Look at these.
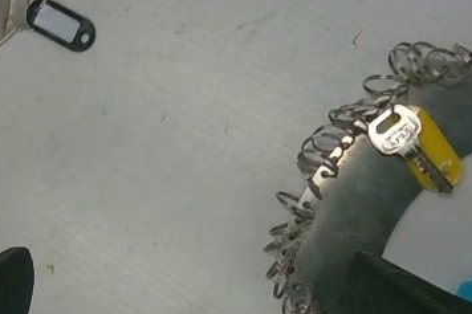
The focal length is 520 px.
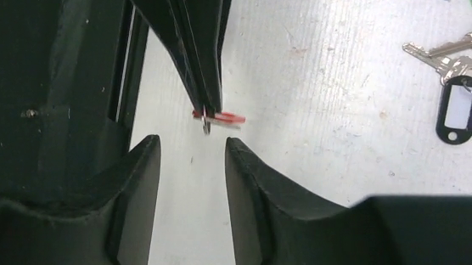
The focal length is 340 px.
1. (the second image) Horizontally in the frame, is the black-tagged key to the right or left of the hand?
right
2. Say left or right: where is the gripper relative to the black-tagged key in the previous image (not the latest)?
right
